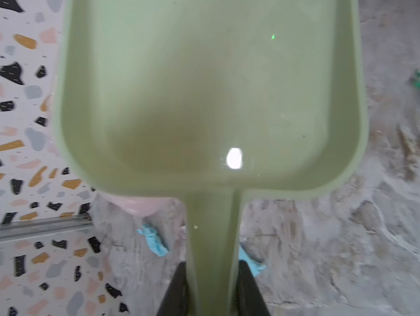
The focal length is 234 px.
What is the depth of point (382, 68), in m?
0.309
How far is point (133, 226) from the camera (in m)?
0.603
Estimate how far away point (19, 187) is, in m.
0.589
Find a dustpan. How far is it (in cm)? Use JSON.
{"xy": [206, 69], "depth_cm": 11.4}
